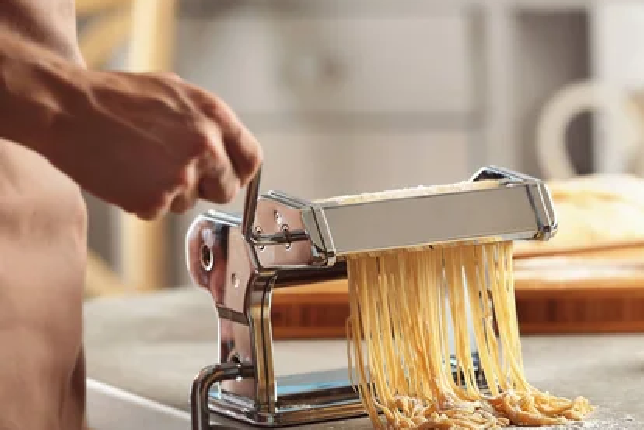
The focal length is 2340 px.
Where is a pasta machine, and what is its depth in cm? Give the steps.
Position in the image: (311, 260)
Endpoints: (193, 385), (495, 167)
Apparent size = sqrt((495 - 193)^2 + (385 - 167)^2) = 372 px
Real size: about 21.3 cm
Depth = focal length * real size / apparent size = 2340 * 21.3 / 372 = 134.0 cm
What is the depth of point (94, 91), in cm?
119.0
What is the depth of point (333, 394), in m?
1.37
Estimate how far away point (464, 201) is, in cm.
132.7
